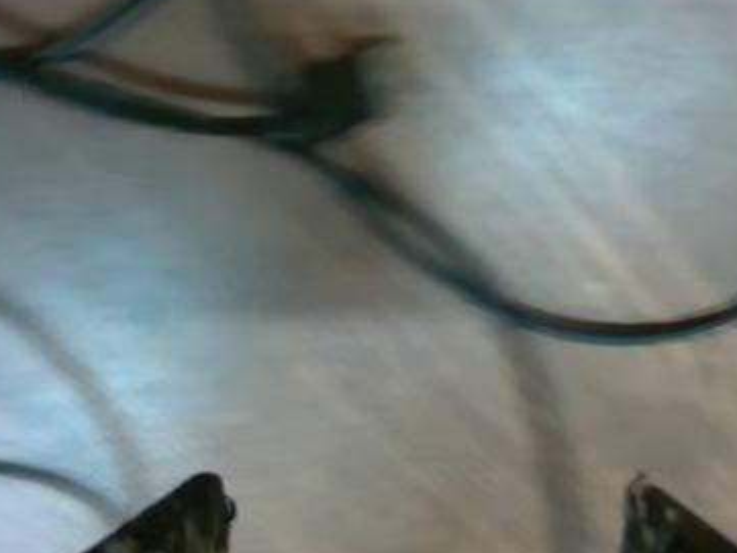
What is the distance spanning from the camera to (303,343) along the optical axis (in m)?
0.176

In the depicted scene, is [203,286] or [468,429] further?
[468,429]

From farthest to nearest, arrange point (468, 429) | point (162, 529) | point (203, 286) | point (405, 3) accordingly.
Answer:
1. point (468, 429)
2. point (203, 286)
3. point (405, 3)
4. point (162, 529)

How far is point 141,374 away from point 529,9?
0.131 metres

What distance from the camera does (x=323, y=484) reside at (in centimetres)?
19.6

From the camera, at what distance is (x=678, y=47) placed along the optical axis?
14.8 cm

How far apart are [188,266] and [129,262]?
0.045 feet

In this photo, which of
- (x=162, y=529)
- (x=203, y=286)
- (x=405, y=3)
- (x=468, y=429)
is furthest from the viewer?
(x=468, y=429)

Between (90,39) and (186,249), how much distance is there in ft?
0.163

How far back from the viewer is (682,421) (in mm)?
191

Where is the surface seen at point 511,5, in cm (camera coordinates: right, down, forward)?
(3.2, -6.0, 14.4)

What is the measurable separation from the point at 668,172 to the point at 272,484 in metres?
0.139

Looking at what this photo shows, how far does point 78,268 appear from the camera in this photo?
0.166m

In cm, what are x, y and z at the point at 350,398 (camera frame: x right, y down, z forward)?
(-0.5, 3.4, 18.4)

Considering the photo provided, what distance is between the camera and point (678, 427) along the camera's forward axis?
0.192m

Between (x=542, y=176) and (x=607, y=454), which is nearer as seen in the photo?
(x=542, y=176)

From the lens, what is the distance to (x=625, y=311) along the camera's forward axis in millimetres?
175

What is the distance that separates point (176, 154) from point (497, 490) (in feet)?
0.433

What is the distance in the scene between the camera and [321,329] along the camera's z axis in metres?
0.175

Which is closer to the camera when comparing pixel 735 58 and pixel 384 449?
pixel 735 58

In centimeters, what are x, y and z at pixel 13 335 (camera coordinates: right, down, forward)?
(-8.7, 1.5, 17.3)

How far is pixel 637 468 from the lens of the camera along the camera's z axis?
0.649ft

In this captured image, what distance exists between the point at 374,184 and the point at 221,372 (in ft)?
0.213
